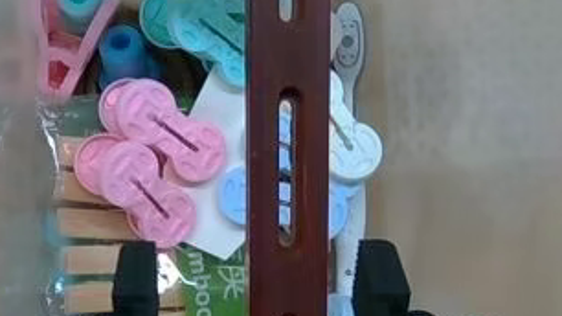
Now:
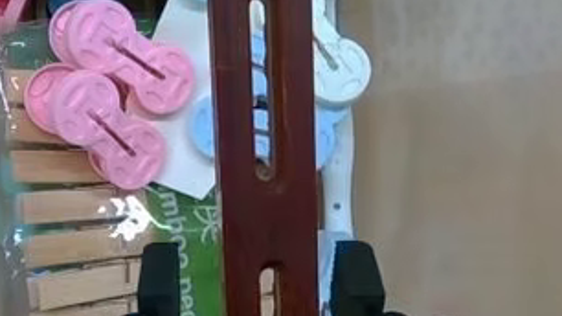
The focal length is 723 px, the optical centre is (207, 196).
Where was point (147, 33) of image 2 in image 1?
[185, 111]
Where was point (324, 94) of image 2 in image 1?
[339, 171]
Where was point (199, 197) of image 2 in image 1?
[223, 258]
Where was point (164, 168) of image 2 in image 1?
[194, 230]
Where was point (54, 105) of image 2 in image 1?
[101, 170]
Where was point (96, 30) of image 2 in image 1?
[142, 106]
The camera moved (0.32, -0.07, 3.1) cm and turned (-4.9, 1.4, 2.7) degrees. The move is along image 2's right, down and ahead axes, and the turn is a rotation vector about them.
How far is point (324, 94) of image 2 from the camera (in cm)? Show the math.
Same point in image 1: (339, 171)
Lens distortion: small
With the camera's turn undone = (339, 171) rotated by (4.9, -1.4, -2.7) degrees = (319, 103)
Shift in y = 103 - 94 = 9 px, too small to triangulate
Depth by eye ≈ 26.2 cm
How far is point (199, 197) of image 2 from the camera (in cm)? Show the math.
Same point in image 1: (223, 258)
Lens distortion: small
With the camera's turn undone = (223, 258) rotated by (4.9, -1.4, -2.7) degrees = (207, 196)
Shift in x = 207 - 199 = 8 px, too small to triangulate
Depth by eye ≈ 27.4 cm
